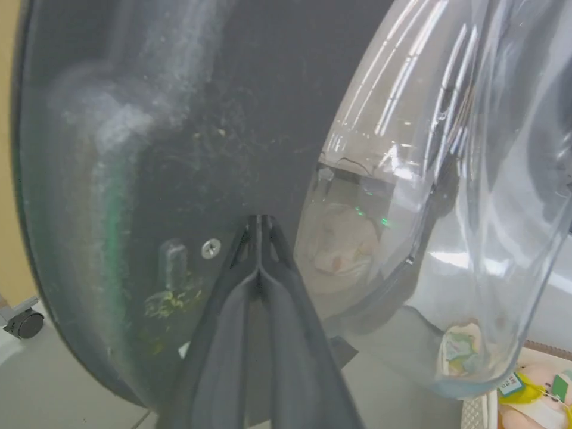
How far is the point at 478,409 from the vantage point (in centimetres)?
45.7

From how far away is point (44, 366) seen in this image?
58.4 cm

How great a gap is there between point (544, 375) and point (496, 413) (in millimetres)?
109

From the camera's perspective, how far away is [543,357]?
1.490 feet

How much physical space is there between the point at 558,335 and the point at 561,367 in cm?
6.3

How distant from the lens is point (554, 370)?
1.473 feet

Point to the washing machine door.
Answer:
[173, 118]

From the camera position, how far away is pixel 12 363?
58.7 cm

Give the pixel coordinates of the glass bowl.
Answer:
(453, 178)

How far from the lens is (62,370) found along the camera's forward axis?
57.2cm

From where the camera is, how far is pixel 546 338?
19.87 inches

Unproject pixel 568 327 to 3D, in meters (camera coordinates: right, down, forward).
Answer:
(0.452, 0.182, 0.476)

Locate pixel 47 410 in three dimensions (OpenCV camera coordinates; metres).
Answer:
(-0.460, 0.381, 0.513)

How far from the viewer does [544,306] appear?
1.575 feet
